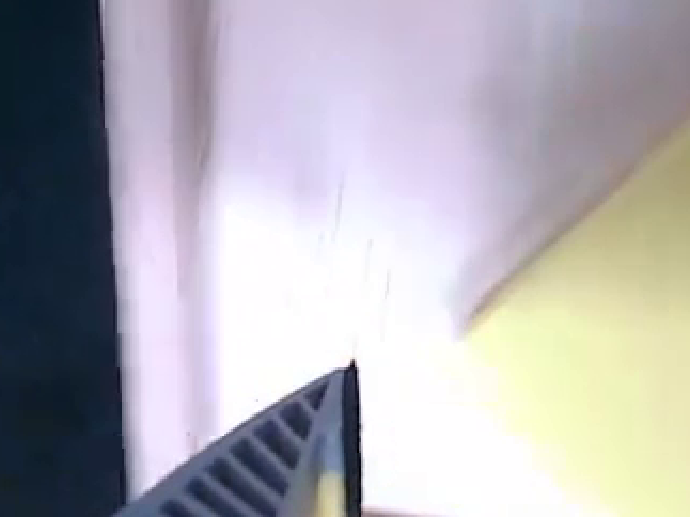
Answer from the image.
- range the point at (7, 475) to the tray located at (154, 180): 6.7 cm
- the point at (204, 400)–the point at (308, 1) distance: 6.8 cm
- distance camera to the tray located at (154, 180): 14.8 cm
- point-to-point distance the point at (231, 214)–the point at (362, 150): 2.3 cm
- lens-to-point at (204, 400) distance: 16.3 cm
